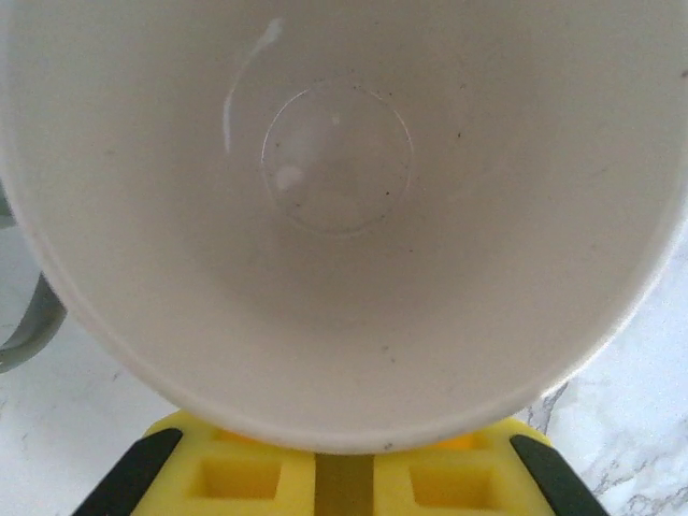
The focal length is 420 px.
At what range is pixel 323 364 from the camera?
0.222 ft

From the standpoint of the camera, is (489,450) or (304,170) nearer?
(489,450)

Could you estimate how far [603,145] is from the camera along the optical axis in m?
0.065

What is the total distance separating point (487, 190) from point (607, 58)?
3.4cm

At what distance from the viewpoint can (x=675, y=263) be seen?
155 millimetres

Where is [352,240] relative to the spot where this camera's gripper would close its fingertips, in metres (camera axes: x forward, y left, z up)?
(0.039, -0.002, 0.035)

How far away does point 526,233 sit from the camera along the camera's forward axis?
75 mm

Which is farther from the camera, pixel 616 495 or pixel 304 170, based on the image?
pixel 616 495

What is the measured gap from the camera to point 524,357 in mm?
56

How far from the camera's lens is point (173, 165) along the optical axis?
8.8 cm

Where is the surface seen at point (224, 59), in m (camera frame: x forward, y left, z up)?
(0.100, 0.028, 0.047)

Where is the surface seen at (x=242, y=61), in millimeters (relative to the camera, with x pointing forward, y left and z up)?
(107, 26, 50)

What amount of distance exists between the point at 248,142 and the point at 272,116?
1.4 centimetres

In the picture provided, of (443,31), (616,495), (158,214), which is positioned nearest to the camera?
(158,214)

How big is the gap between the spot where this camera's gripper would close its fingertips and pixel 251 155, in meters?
0.073

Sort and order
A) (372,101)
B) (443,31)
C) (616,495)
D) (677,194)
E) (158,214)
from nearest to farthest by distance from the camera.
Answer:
(677,194) < (158,214) < (443,31) < (372,101) < (616,495)

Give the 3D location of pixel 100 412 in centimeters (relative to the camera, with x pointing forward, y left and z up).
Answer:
(17.9, 10.4, -6.7)

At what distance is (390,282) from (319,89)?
0.244 ft

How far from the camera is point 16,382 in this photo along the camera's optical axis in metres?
0.179

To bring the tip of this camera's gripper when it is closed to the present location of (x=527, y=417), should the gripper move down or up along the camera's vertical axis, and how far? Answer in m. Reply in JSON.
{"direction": "down", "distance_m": 0.035}

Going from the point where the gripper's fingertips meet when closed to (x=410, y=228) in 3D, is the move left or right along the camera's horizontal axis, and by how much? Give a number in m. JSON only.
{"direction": "right", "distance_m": 0.018}

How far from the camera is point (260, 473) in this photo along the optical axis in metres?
0.058

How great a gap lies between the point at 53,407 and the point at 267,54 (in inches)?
6.80

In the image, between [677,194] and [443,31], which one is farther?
[443,31]

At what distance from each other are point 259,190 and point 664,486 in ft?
0.644

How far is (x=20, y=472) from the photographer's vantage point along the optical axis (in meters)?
0.186

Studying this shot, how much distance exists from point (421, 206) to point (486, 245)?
0.039 metres
